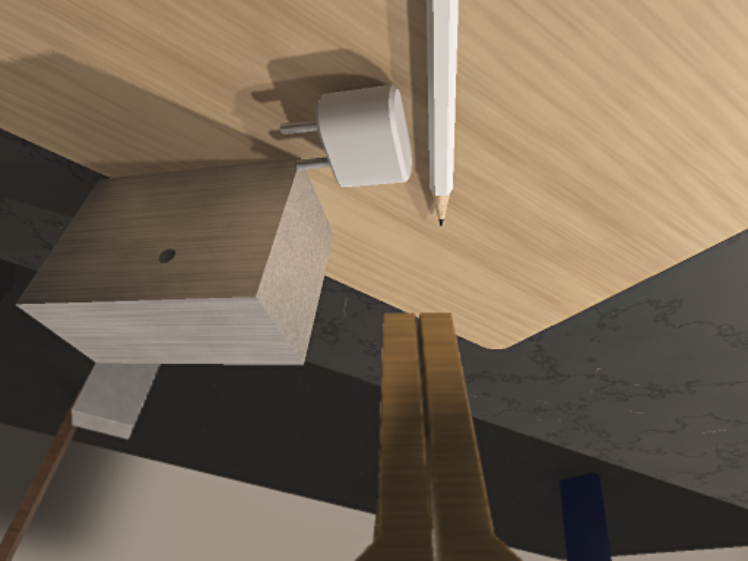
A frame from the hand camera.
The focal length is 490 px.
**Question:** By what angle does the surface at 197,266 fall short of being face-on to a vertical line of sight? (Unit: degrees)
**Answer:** 90 degrees

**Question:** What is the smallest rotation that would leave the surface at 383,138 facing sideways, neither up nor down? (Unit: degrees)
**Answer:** 89 degrees

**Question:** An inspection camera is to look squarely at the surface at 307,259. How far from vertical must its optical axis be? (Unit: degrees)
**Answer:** 90 degrees

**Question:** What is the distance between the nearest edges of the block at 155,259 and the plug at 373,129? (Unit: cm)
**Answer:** 0.4 cm

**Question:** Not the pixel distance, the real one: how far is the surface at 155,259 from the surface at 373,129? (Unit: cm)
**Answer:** 10.7 cm

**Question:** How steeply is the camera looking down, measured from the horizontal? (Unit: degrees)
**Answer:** 36 degrees

